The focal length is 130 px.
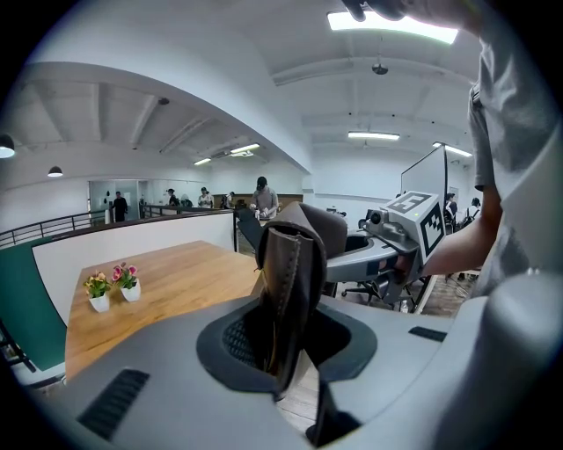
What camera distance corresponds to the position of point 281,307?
7.4 cm

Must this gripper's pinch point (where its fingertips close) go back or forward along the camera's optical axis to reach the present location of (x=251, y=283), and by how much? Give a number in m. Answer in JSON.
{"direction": "forward", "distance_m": 0.490}

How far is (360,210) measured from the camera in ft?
12.881

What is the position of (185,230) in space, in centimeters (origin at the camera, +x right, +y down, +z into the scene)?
(-87.1, 5.0, 104.8)

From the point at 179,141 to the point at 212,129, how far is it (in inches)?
67.32

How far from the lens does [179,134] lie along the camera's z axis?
3462mm

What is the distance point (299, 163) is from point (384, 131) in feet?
8.631

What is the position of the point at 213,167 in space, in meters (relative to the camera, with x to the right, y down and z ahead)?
(-3.692, -3.153, 6.410)

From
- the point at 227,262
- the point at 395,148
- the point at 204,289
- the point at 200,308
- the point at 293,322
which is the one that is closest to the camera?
the point at 293,322

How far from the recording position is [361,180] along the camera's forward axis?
12.363ft

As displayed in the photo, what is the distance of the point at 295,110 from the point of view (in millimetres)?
2629

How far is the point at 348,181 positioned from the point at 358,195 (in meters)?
0.558

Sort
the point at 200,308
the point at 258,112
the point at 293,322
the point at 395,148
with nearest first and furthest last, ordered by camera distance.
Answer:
the point at 293,322 → the point at 200,308 → the point at 258,112 → the point at 395,148

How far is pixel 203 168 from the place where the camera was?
6.594m

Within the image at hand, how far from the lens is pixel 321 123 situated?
299.1cm

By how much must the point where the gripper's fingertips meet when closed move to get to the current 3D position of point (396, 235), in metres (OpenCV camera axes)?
(0.139, -0.041, 0.028)

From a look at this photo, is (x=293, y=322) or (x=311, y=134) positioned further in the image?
(x=311, y=134)

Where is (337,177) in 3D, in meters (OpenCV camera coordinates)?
(1.874, -1.614, 4.091)

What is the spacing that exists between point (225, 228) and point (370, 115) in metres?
3.992

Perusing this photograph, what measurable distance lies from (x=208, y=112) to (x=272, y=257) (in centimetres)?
191.6

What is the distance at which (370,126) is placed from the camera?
2.593 meters

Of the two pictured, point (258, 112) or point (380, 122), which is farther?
point (380, 122)

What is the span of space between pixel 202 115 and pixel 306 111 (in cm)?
280.4

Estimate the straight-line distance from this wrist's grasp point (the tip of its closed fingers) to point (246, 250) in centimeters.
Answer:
315.3

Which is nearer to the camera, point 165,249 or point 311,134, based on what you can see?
point 165,249

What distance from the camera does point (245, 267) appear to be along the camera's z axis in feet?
2.480

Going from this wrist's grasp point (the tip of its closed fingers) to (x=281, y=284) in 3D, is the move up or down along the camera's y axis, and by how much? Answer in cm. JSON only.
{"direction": "up", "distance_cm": 1.9}
